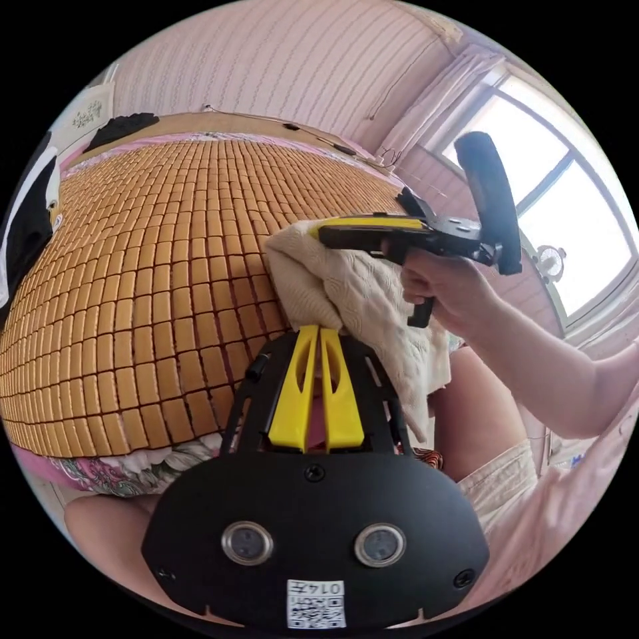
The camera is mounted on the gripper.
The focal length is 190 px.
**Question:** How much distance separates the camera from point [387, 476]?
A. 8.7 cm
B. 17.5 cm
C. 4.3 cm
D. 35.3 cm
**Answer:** C

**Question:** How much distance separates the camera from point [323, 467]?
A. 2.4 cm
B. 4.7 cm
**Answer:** B

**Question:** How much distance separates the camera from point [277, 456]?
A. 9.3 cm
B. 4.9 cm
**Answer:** B

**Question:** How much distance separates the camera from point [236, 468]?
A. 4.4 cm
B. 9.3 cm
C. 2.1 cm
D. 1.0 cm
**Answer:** A

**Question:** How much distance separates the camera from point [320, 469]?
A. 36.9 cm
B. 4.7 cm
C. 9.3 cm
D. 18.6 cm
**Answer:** B

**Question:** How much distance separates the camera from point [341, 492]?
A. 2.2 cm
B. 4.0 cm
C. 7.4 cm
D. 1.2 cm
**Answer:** B

